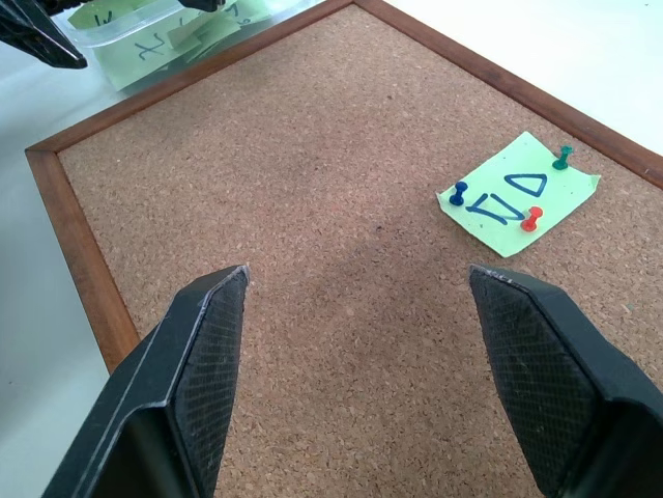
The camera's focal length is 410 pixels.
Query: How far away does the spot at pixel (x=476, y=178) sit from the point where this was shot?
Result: roughly 226mm
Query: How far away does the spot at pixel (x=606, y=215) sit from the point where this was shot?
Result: roughly 205mm
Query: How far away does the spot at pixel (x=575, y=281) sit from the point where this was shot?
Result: roughly 188mm
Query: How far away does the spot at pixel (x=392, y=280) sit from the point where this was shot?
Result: roughly 200mm
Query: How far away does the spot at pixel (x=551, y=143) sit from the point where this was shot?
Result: roughly 235mm
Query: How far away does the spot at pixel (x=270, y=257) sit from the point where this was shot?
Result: roughly 215mm
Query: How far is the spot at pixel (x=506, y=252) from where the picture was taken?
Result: roughly 200mm
